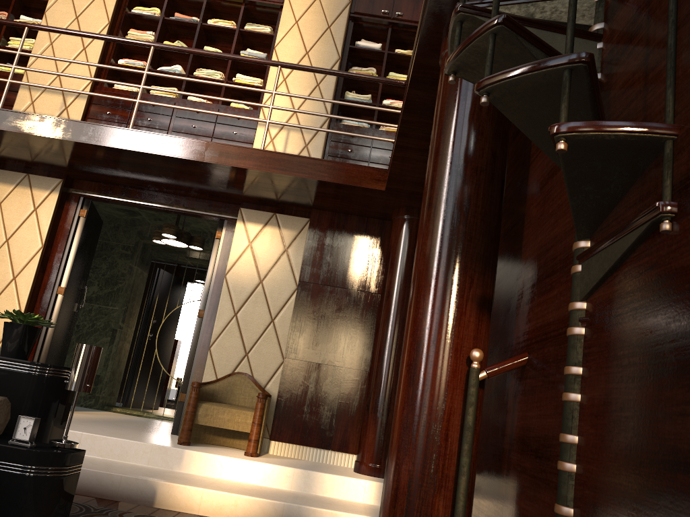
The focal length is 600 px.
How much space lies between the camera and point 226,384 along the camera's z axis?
444cm

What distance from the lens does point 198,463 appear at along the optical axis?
3750 mm

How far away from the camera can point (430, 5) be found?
2.28 metres

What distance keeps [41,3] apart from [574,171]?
5841 mm

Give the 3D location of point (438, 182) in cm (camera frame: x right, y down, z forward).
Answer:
(35, -28, 223)

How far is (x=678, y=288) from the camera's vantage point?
1107mm

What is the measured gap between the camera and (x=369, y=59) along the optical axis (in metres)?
5.63

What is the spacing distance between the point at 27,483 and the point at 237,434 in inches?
94.4

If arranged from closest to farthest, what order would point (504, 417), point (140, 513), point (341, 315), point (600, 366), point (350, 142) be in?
point (600, 366) < point (504, 417) < point (140, 513) < point (341, 315) < point (350, 142)

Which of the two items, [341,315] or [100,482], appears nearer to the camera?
[100,482]

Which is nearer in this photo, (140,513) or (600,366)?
(600,366)

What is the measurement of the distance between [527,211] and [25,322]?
7.00 ft

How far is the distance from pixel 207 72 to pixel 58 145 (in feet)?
5.18

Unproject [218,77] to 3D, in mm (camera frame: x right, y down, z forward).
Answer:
(-1143, -1637, 5405)

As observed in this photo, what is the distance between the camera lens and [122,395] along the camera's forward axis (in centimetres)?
643

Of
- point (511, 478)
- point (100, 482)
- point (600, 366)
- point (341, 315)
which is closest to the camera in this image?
point (600, 366)

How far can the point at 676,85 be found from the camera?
124 centimetres

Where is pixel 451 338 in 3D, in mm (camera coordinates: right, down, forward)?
(364, 274, 2036)

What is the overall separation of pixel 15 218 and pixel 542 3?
4.52 m

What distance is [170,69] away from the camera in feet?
18.0

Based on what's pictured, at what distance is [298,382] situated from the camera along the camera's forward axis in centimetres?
452

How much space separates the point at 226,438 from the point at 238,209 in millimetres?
1875

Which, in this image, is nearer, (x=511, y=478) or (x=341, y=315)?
(x=511, y=478)
